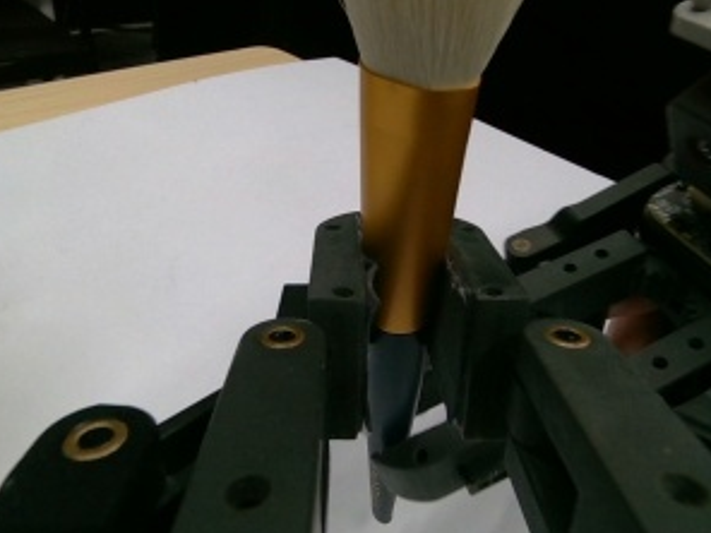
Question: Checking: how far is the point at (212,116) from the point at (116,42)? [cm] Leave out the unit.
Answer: 201.3

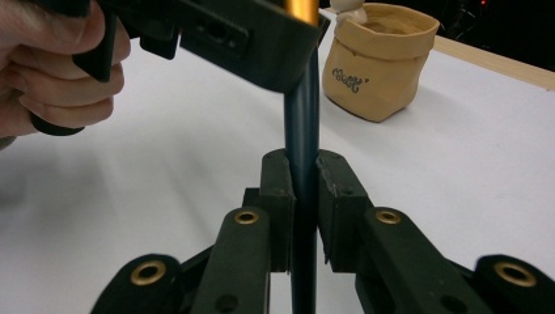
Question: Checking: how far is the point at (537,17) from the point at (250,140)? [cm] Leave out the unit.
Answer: 177.8

